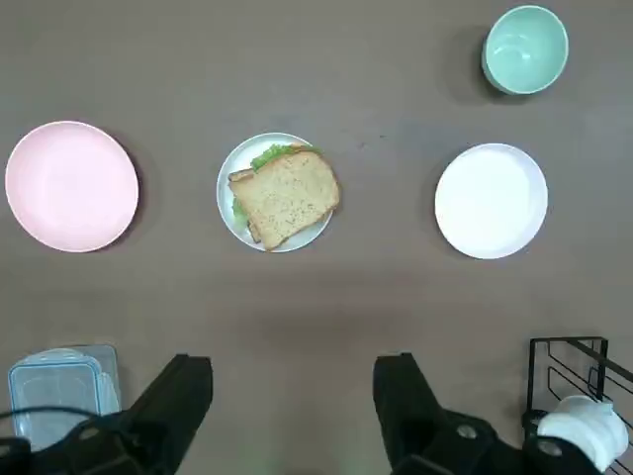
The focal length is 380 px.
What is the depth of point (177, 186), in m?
0.61
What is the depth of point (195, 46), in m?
0.58
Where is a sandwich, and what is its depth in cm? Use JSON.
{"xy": [284, 196], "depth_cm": 55.1}
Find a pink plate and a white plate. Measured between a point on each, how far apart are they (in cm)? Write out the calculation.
Pink plate: pixel (72, 184), depth ≈ 59.8 cm
White plate: pixel (492, 201), depth ≈ 62.1 cm
Difference across the image ≈ 67.1 cm
Depth difference = 62.1 − 59.8 = 2.3 cm
Total distance = √(difference across the image² + depth difference²) = √(67.1² + 2.3²) = 67.1 cm
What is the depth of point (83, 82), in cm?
58.5
